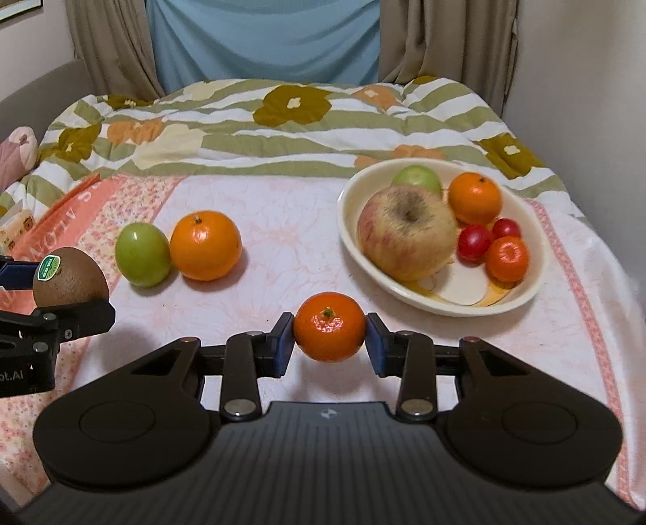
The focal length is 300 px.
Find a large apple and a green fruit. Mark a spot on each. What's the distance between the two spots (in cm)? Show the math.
Large apple: at (406, 232), depth ~ 19.2 cm
Green fruit: at (142, 255), depth ~ 21.1 cm
Difference across the image ~ 20.1 cm
Depth difference = 21.1 - 19.2 = 1.9 cm
Total distance = sqrt(difference across the image**2 + depth difference**2) = sqrt(20.1**2 + 1.9**2) = 20.2 cm
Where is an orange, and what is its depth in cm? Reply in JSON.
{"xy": [205, 244], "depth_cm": 21.5}
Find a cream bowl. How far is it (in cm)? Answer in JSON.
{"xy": [521, 297], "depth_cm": 18.5}
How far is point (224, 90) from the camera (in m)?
0.998
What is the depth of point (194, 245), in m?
0.214
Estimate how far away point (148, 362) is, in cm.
7.3
